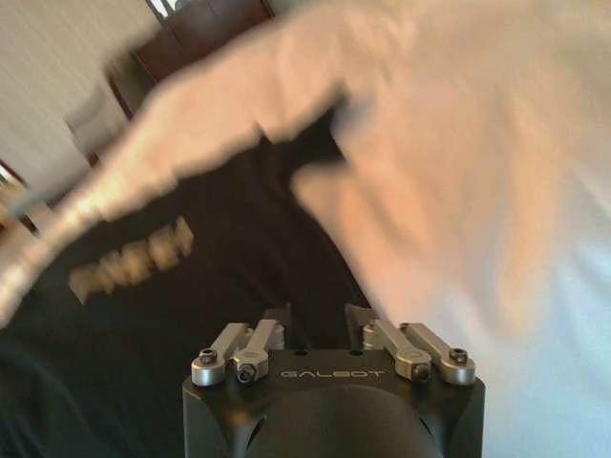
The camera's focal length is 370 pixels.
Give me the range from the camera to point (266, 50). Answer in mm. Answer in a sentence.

The distance between the lens and point (266, 50) is 1087 mm.

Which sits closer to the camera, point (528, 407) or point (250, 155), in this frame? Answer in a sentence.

Between point (528, 407) and point (250, 155), the lens is nearest to point (528, 407).

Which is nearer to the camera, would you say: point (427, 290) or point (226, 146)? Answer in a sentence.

Looking at point (427, 290) and point (226, 146), the camera sits closer to point (427, 290).

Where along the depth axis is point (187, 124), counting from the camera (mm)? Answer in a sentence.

The camera's distance to point (187, 124) comes out to 905 mm.

